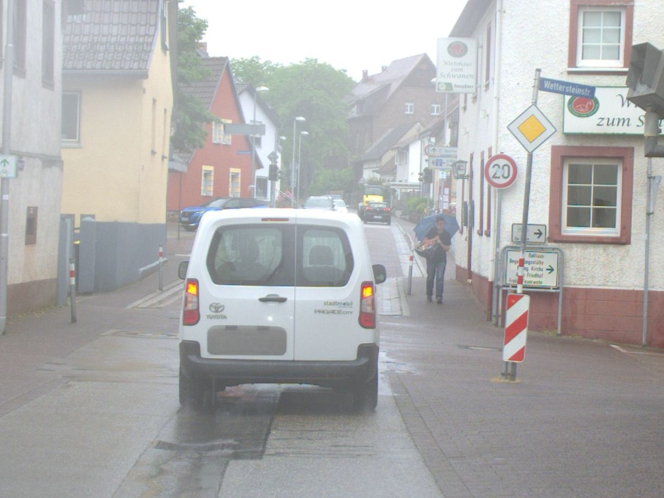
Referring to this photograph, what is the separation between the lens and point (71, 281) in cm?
3058

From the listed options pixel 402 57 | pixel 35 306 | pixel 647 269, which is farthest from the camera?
pixel 647 269

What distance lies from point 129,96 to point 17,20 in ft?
45.0

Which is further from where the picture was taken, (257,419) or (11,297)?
(11,297)

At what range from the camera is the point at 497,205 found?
36635 millimetres

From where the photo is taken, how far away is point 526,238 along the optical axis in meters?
31.4

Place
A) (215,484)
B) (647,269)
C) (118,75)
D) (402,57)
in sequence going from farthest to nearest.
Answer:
(118,75)
(647,269)
(402,57)
(215,484)

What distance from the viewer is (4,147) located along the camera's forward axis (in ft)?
83.0

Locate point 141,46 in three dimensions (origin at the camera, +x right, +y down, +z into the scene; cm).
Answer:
(-411, -434, 3990)

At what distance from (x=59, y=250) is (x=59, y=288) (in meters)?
0.67

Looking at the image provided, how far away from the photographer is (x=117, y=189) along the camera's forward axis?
1565 inches

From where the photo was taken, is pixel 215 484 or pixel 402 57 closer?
pixel 215 484

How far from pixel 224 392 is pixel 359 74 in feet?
19.5

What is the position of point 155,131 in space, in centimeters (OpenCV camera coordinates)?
(-380, -251, 3970)

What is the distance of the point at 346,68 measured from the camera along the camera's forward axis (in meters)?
21.2

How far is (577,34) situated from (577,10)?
1.31ft

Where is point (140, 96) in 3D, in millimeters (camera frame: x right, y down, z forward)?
(-4088, -3256, 39669)

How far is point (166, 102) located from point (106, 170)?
2.45 metres

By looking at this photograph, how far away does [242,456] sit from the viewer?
619 inches

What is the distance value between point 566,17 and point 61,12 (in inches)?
338

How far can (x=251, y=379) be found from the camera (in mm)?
15670

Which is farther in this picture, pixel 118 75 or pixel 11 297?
pixel 118 75

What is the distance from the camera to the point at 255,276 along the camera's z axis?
51.9 feet
